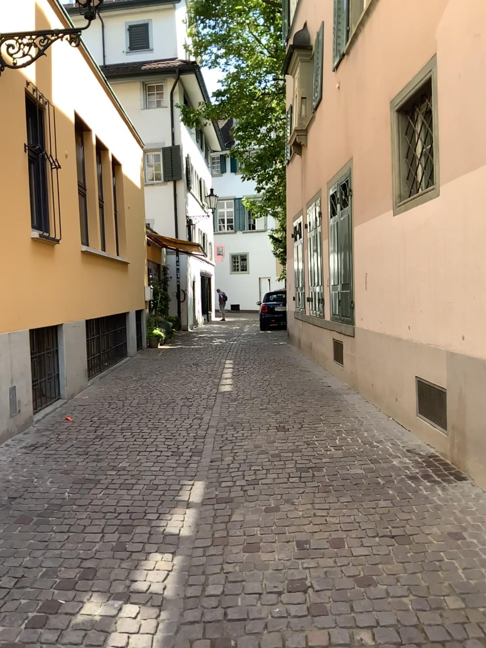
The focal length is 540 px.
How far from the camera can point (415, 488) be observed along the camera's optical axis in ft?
12.2

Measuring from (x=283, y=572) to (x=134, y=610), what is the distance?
0.76 meters

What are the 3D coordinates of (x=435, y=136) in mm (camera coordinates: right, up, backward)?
(1505, 1458, -4227)

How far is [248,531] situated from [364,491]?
3.14 ft

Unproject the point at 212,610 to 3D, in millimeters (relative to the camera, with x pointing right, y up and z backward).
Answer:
(-145, -1330, -2484)

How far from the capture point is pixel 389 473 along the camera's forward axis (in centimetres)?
402

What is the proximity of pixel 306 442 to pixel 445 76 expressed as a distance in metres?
3.21

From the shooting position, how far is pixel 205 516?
3463 mm

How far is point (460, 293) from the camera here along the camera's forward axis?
3.97 metres

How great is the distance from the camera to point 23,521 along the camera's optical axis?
11.1 feet

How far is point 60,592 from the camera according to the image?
8.66 ft

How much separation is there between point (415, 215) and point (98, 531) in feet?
11.7

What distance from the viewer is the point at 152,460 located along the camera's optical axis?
179 inches

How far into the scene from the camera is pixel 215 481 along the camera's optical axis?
4.07 meters

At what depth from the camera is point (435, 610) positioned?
2.37 metres

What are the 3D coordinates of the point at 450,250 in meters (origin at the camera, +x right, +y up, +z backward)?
(1.58, 0.55, -4.11)

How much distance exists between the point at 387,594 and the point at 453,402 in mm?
2017
